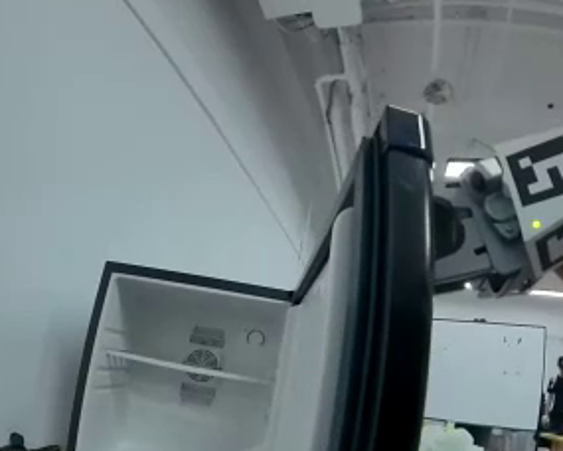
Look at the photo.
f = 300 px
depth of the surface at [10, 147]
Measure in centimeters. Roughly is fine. Around 58cm.
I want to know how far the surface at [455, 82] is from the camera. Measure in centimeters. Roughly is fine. Around 260cm.
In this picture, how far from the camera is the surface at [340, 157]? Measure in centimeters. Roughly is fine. Around 256cm.
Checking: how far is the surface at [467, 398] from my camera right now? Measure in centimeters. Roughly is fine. Around 218cm.
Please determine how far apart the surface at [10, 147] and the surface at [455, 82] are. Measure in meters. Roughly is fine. Around 3.21m.
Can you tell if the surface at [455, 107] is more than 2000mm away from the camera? Yes.
